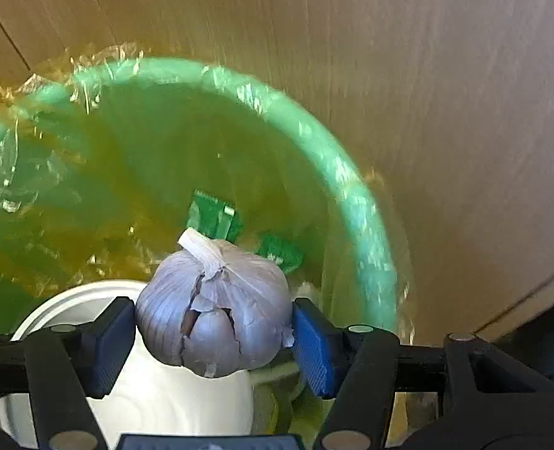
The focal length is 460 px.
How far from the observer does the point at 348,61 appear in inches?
8.84

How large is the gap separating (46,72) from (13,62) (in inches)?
2.87

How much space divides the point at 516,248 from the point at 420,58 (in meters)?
0.153

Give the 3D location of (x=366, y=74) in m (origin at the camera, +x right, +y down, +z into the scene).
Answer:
(0.047, -0.076, 0.225)

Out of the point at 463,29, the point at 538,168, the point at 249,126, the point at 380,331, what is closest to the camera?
the point at 380,331

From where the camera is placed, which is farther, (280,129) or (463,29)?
(280,129)

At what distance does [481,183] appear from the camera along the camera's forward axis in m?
0.246

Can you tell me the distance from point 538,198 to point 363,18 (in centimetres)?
13.7

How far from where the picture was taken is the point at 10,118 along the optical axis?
0.779 feet

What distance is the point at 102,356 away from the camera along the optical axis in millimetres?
96

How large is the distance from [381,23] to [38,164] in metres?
0.220

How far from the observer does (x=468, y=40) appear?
6.77 inches

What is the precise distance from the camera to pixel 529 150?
204 mm

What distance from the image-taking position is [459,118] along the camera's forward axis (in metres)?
0.214

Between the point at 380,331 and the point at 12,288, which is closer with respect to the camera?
the point at 380,331

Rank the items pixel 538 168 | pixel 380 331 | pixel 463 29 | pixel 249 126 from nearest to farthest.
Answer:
pixel 380 331 → pixel 463 29 → pixel 538 168 → pixel 249 126

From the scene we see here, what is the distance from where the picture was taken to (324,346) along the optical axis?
0.104 meters

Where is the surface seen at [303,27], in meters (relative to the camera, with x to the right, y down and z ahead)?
(0.016, -0.099, 0.220)

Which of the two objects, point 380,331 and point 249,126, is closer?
point 380,331

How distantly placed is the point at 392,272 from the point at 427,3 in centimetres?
11.9

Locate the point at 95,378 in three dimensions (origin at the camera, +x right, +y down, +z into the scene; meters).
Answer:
(-0.038, 0.034, 0.091)

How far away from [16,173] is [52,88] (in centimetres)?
5.9

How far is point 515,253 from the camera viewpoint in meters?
0.283
